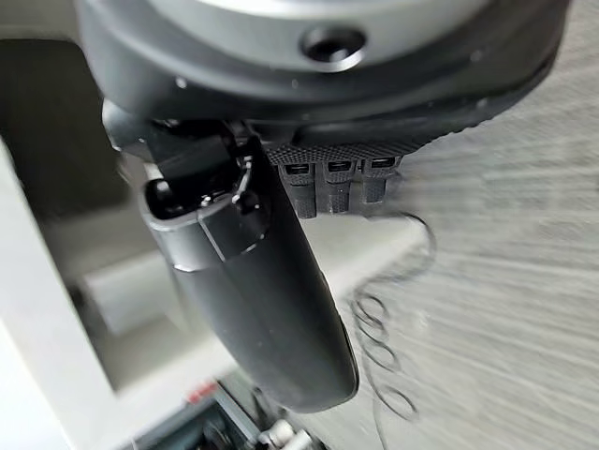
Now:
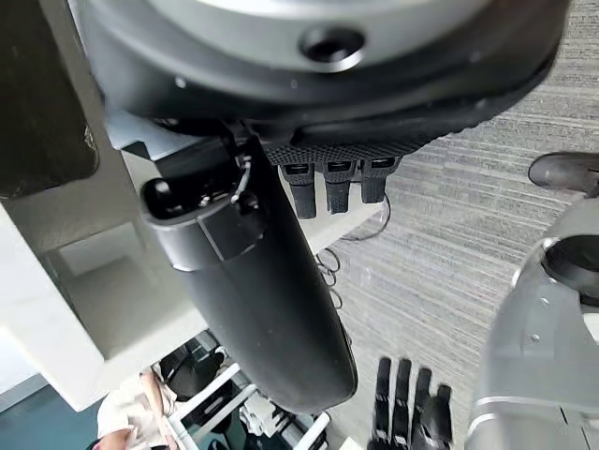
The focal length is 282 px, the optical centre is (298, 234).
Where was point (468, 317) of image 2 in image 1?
[561, 355]
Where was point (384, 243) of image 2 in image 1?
[433, 277]
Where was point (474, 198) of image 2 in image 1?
[529, 204]
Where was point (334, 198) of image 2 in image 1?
on the gripper
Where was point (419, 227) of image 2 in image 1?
[471, 250]
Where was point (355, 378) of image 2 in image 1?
on the gripper
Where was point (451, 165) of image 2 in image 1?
[492, 175]
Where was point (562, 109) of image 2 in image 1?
out of view
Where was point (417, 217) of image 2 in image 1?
[466, 239]
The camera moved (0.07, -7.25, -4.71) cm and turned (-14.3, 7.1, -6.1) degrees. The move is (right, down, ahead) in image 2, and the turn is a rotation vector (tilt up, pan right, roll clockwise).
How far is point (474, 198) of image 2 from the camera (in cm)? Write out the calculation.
Match in image 1: (529, 204)
Lens distortion: small
Without the rotation = (529, 204) rotated by (14.3, -7.1, 6.1) degrees = (490, 158)
Disparity in y = 158 - 198 = -40 px
Pixels from centre = 158 - 234 = -76 px
Depth = (focal length · move down - pixels from centre · move ahead) / disparity = (282 · (-7.25) - (-76) · (-4.71)) / (-40) = (-2044.5 - 357.96) / (-40) = -2402.46 / (-40) = 60.1 cm
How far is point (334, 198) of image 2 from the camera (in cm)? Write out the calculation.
Match in image 1: it moves with the camera, so can't triangulate
Depth ≈ 18.1 cm
